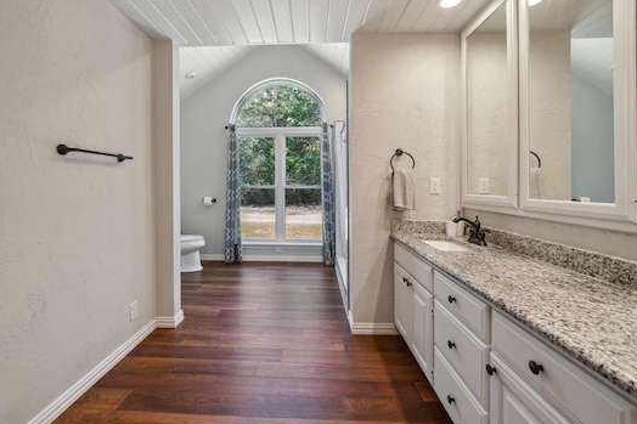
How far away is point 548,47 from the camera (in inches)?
65.1

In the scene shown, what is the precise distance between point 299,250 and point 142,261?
9.53 ft

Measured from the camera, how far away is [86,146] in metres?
1.73

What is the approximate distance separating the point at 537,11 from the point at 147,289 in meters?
2.98

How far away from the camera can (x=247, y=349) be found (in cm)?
224

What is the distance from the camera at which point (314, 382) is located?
1.88 meters

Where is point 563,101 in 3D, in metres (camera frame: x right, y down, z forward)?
(1.12, -0.51, 1.56)

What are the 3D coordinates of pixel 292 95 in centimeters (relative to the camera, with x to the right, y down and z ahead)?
(-43, -182, 507)

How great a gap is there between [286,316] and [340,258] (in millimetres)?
1837

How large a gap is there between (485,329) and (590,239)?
665mm

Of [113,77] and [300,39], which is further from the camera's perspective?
[300,39]

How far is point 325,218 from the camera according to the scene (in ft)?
15.9

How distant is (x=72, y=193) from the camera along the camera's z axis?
5.37 ft

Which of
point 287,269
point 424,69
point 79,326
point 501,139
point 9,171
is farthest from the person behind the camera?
point 287,269

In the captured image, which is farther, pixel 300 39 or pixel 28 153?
pixel 300 39

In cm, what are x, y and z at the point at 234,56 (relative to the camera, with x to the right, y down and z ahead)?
(-123, -224, 462)

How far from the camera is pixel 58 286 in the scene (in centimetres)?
155

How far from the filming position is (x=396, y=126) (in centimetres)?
248

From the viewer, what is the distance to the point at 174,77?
2502 mm

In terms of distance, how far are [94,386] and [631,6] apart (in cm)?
297

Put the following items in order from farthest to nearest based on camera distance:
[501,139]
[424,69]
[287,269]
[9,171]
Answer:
1. [287,269]
2. [424,69]
3. [501,139]
4. [9,171]

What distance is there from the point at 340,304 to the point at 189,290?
5.45ft
